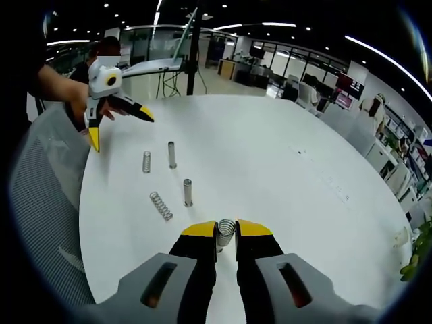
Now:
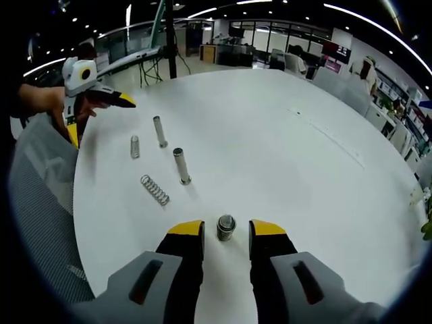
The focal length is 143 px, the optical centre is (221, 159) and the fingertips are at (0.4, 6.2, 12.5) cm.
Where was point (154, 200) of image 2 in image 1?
[159, 214]
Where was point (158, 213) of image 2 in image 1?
[161, 226]
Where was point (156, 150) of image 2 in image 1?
[165, 169]
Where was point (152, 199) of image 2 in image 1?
[158, 213]
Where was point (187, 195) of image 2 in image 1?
[188, 216]
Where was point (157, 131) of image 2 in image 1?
[170, 154]
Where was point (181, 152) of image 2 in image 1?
[190, 184]
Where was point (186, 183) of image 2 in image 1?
[189, 205]
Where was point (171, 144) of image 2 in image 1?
[178, 167]
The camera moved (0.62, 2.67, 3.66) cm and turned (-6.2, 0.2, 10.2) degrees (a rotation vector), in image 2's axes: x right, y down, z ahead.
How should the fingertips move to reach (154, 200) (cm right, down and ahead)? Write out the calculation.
Same point in image 1: (159, 214)
Lens distortion: large, but it has little effect on this depth
Without the rotation = (159, 214) rotated by (6.2, -0.2, -10.2) degrees = (170, 207)
Parallax in x = 170 - 154 = 16 px
Pixels from centre = 170 - 221 = -51 px
Depth = (focal length · move right - pixels from centre · move ahead) / parallax = (143 · 0.62 - (-51) · 3.66) / 16 = (88.66 - (-186.66)) / 16 = 275.32 / 16 = 17.2 cm
Right of the camera ≈ -9.1 cm
Down from the camera ≈ 5.5 cm
Offset = (right, down, depth) - fingertips = (-9.1, 5.5, 17.2) - (0.4, 6.2, 12.5) = (-9.5, -0.7, 4.7) cm
Would closing now pinch that exact spot? no
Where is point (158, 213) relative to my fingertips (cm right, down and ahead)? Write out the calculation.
Same point in image 1: (161, 226)
Lens distortion: large, but it has little effect on this depth
Without the rotation = (161, 226) rotated by (6.2, -0.2, -10.2) degrees = (174, 217)
Parallax in x = 174 - 158 = 16 px
Pixels from centre = 174 - 221 = -47 px
Depth = (focal length · move right - pixels from centre · move ahead) / parallax = (143 · 0.62 - (-47) · 3.66) / 16 = (88.66 - (-172.02)) / 16 = 260.68 / 16 = 16.3 cm
Right of the camera ≈ -8.2 cm
Down from the camera ≈ 7.0 cm
Offset = (right, down, depth) - fingertips = (-8.2, 7.0, 16.3) - (0.4, 6.2, 12.5) = (-8.6, 0.8, 3.8) cm
Would closing now pinch that exact spot? no
